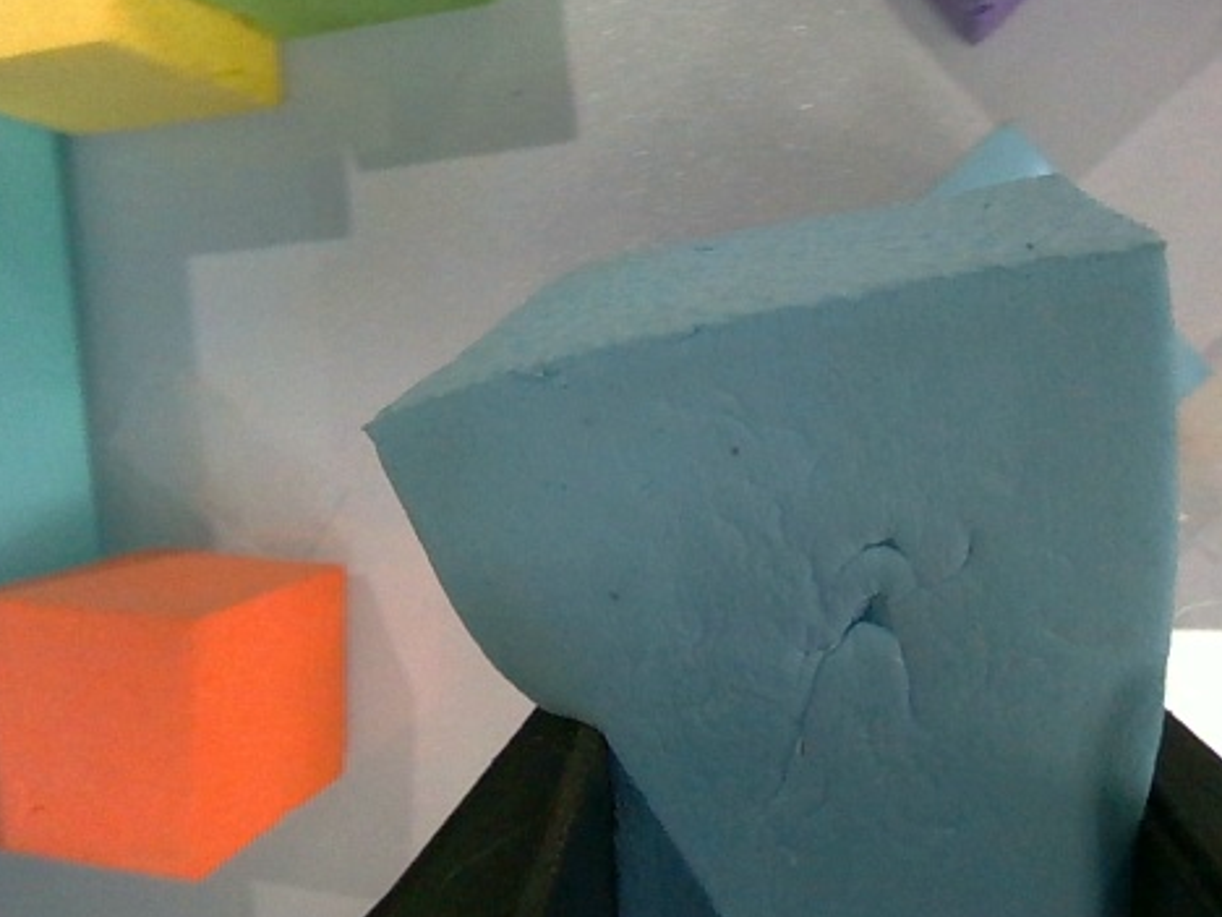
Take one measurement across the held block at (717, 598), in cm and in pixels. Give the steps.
Real size ≈ 5.7 cm
Opposite edges: (450, 598), (1171, 598)
Size in pixels = 1171 − 450 = 721 px
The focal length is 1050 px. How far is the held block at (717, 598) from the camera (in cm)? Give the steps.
Distance = focal length × real size ÷ size in pixels = 1050 × 5.7 ÷ 721 = 8.3 cm
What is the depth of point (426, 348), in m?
0.272
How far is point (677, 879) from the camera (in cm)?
8.8
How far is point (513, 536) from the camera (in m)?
0.084
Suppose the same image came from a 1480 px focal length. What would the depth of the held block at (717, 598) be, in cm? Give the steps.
Distance = focal length × real size ÷ size in pixels = 1480 × 5.7 ÷ 721 = 11.7 cm
